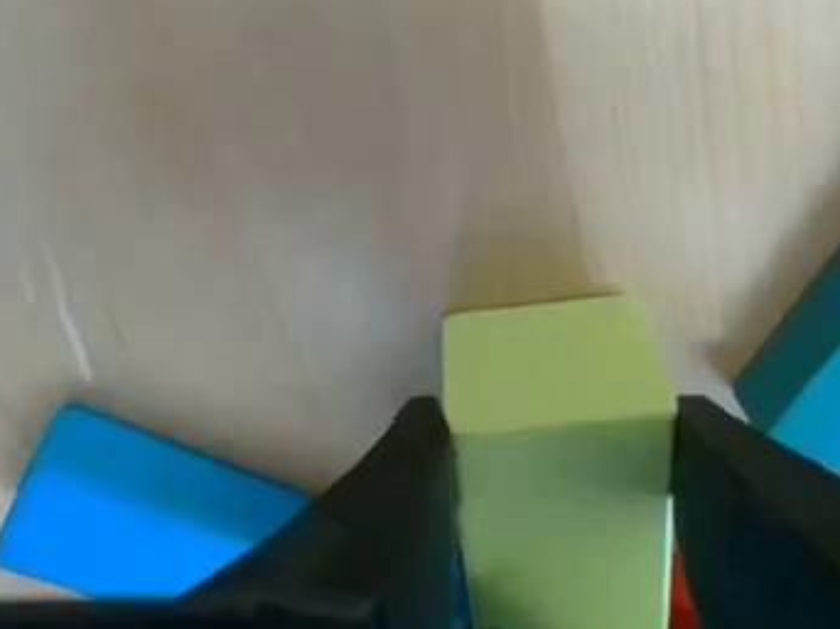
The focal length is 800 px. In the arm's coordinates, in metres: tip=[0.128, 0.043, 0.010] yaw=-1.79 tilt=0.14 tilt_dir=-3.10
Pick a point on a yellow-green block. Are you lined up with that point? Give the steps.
Yellow-green block: pixel (556, 377)
Where the gripper would land: (572, 448)
Offset right in the image ≈ -0.002 m
Offset up in the image ≈ 0.010 m
Image right, in the arm's axes = (cos(yaw), sin(yaw)) = (cos(-1.79), sin(-1.79)) = (-0.217, -0.976)
Image up, in the arm's axes = (-sin(yaw), cos(yaw)) = (0.976, -0.217)
Move = offset right * image right + offset up * image up = -0.002 * (-0.217, -0.976) + 0.010 * (0.976, -0.217) = (0.010, 0.000) m
Goal = tip + move = (0.128, 0.043) + (0.010, 0.000) = (0.138, 0.043) m
Distance to move = sqrt(0.010^2 + 0.000^2) = 0.010 m
Lined up (within 0.02 m)? 0.010 < 0.02, so yes
